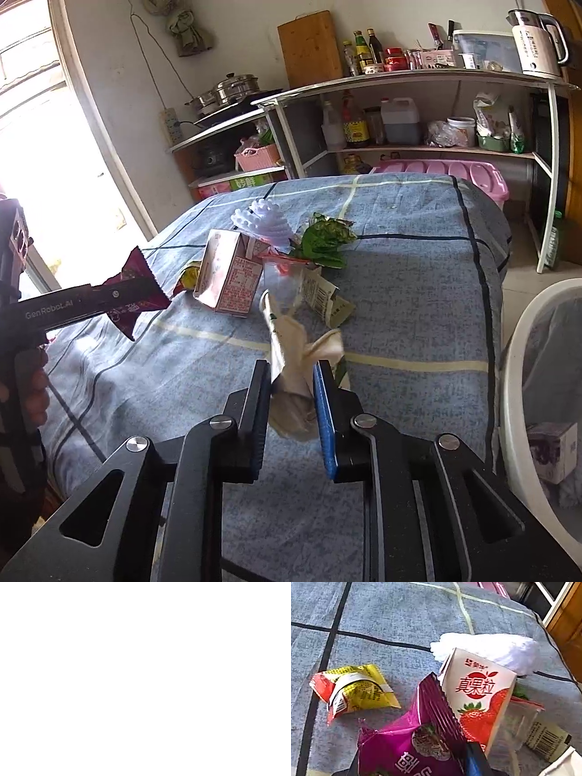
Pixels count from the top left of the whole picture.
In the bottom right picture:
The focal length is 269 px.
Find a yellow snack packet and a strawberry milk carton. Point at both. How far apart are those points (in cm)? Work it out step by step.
Yellow snack packet: pixel (355, 690), depth: about 18.6 cm
Strawberry milk carton: pixel (479, 699), depth: about 18.1 cm
Gap in the image plane: about 8.7 cm
Depth gap = 18.6 - 18.1 = 0.5 cm
Distance = sqrt(gap in the image plane^2 + depth gap^2) = sqrt(8.7^2 + 0.5^2) = 8.7 cm
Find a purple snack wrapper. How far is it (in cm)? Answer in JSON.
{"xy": [414, 766], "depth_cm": 9.7}
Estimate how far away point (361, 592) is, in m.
0.334
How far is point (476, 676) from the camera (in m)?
0.181
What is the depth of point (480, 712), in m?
0.180
